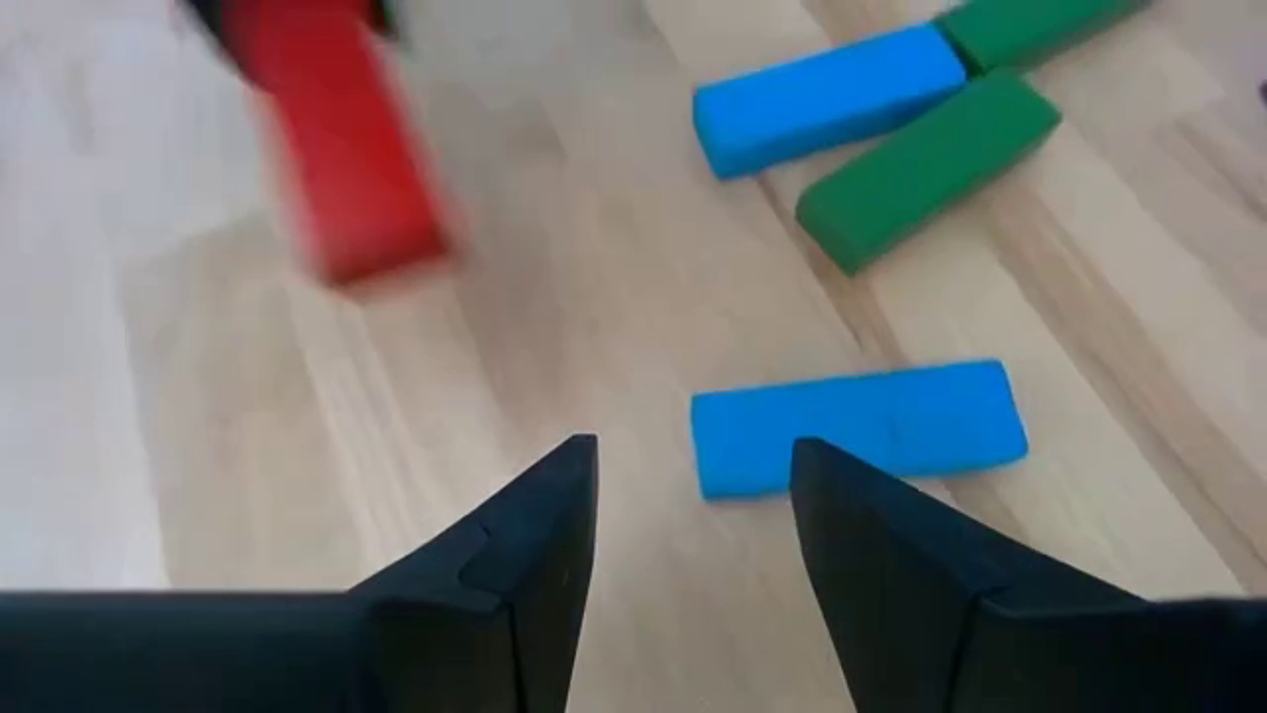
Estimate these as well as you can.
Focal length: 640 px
Question: Which way should the gripper drift, right or left, to steer clear of the green block seen at (957, 147)?
Answer: left

Question: Hit the green block seen at (957, 147) sideways toward the farthest side edge of the frame. Which way is that, right or left?
Answer: left

